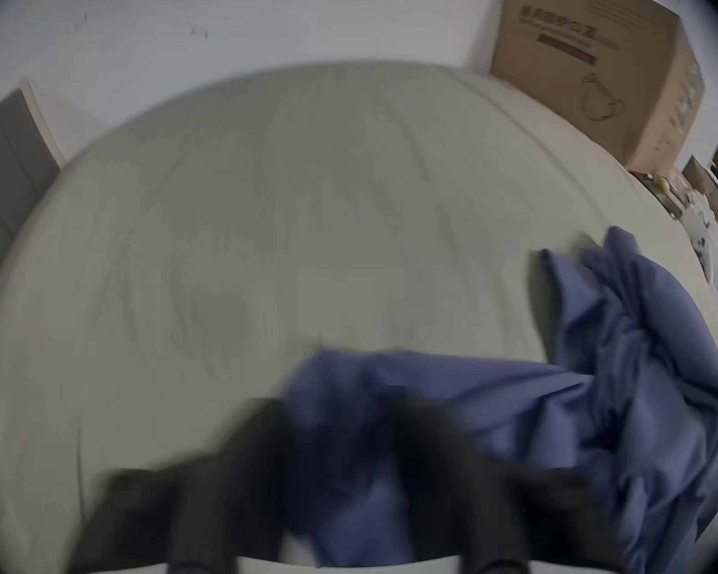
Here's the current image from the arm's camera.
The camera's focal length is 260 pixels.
[request] How far back from the lens is the surface at column 199, row 93? Use centimeters. Leave out the unit.
[reply] 45.0
[request] Report the depth value at the surface at column 479, row 160. Use centimeters. Leave out the unit.
[reply] 24.7
[request] Can you tell how far the surface at column 447, row 341 is from the camera? Use centimeters. Leave out the unit.
[reply] 13.6
[request] Which has the lower depth value, the surface at column 167, row 272 or the surface at column 488, row 364?
[reply] surface at column 488, row 364
[request] Distance of the surface at column 167, row 272 relative to the surface at column 488, row 364? Use centimeters. Leave out the unit.
[reply] 21.7
[request] For my depth test, please say which of the surface at column 350, row 56 and the surface at column 507, row 375 is the farther object.
[reply] surface at column 350, row 56
[request] Any idea how far the surface at column 479, row 160 is from the surface at column 350, row 56? Use centimeters. Leave out the unit.
[reply] 61.0
